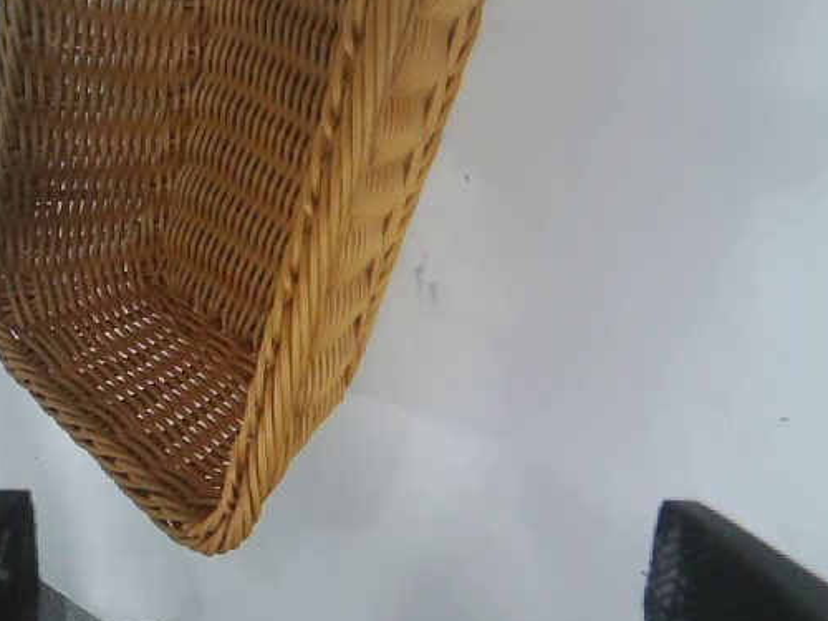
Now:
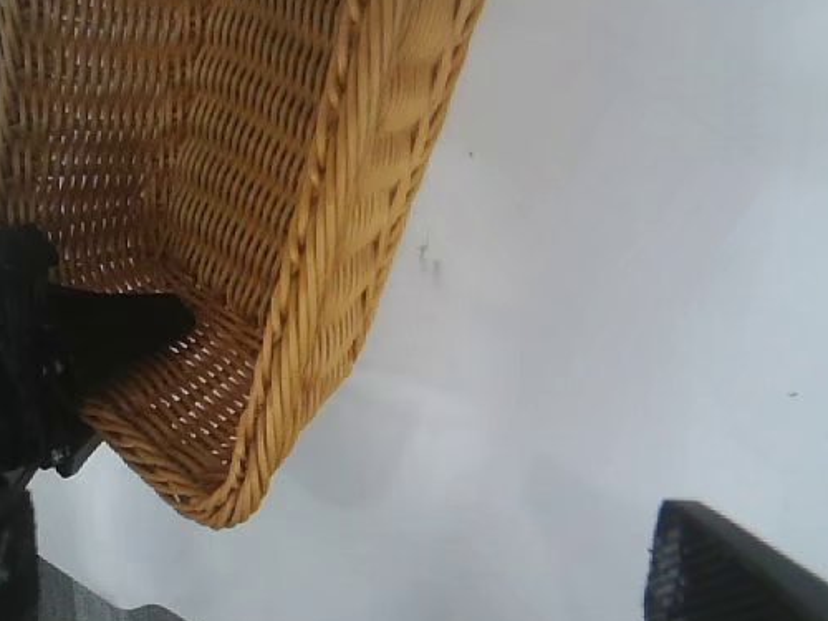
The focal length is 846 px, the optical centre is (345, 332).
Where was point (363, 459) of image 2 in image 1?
[357, 480]
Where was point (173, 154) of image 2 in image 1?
[170, 180]
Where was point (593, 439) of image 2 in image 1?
[587, 463]
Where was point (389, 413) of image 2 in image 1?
[384, 434]
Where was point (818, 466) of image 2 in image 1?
[810, 492]
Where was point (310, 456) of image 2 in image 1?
[305, 477]
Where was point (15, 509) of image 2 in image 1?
on the gripper
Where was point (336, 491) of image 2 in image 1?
[331, 512]
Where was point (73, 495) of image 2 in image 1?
[67, 514]
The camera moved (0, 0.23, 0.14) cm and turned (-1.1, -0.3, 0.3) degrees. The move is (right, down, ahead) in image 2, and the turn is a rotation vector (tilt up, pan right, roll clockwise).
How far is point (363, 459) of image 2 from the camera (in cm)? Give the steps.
Match in image 1: (357, 480)
Lens distortion: small
With the camera's turn undone = (357, 480) rotated by (1.1, 0.3, -0.3) degrees = (362, 463)
Disparity in y = 463 - 459 = 4 px, too small to triangulate
Depth ≈ 35.6 cm
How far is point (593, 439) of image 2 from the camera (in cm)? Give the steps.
Match in image 1: (587, 463)
Lens distortion: small
With the camera's turn undone = (587, 463) rotated by (1.1, 0.3, -0.3) degrees = (592, 445)
Disparity in y = 445 - 439 = 6 px, too small to triangulate
Depth ≈ 28.7 cm
